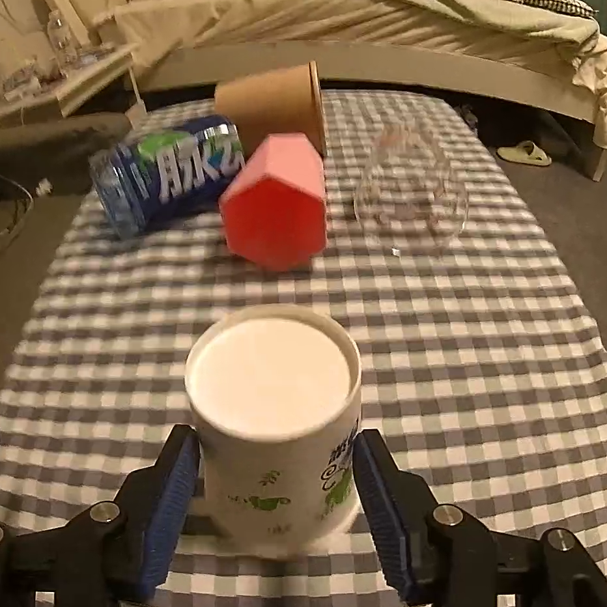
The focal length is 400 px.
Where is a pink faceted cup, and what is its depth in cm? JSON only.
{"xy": [277, 209], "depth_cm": 22.0}
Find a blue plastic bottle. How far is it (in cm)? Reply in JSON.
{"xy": [165, 173], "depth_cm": 25.6}
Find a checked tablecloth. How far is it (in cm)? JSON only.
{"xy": [473, 365], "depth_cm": 20.2}
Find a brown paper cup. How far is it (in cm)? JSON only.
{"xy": [277, 101], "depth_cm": 27.9}
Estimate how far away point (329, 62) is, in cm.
108.8
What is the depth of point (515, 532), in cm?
14.7
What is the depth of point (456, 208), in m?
0.28
